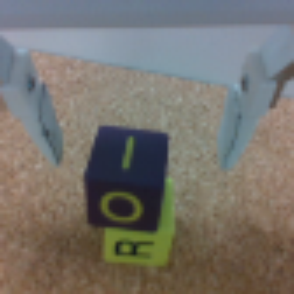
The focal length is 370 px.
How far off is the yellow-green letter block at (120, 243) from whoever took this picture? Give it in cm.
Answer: 18.7 centimeters
